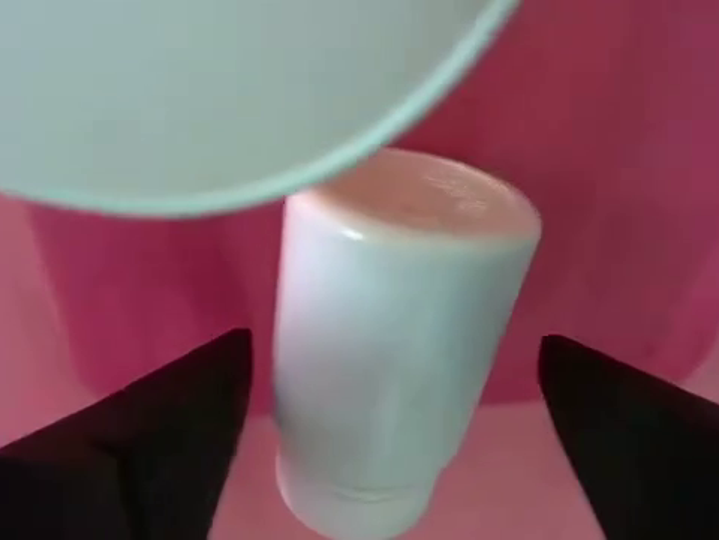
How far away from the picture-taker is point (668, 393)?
0.243 feet

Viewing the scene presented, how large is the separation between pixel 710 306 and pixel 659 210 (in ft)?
0.119

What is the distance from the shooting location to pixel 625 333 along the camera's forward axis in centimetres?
12.8

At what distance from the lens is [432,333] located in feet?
0.258

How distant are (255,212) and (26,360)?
68 mm

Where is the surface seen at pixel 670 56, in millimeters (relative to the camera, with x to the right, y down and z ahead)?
(61, -42, 94)

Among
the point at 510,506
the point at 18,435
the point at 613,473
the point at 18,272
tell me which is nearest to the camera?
the point at 613,473

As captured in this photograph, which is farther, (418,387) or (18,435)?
(18,435)

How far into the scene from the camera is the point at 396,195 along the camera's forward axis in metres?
0.083

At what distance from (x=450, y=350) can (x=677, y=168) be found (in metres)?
0.070

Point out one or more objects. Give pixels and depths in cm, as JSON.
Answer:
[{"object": "white bottle", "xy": [402, 330], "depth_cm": 7.8}]

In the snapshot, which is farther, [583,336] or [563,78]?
[583,336]

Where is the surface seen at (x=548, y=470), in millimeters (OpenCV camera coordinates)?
(61, 64, 154)

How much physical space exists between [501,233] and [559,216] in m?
0.039

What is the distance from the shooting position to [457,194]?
0.087 m

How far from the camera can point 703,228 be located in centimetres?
11.5

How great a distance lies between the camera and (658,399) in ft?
0.238

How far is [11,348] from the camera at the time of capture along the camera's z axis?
0.112 meters
